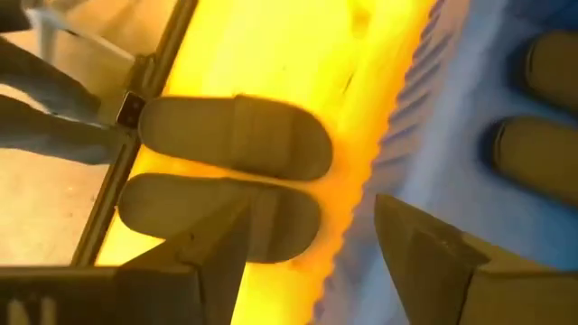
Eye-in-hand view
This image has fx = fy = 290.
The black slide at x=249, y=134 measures ninety-one millimetres across.
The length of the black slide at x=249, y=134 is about two hundred forty-three millimetres.
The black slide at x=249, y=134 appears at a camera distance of three hundred fifty-eight millimetres.
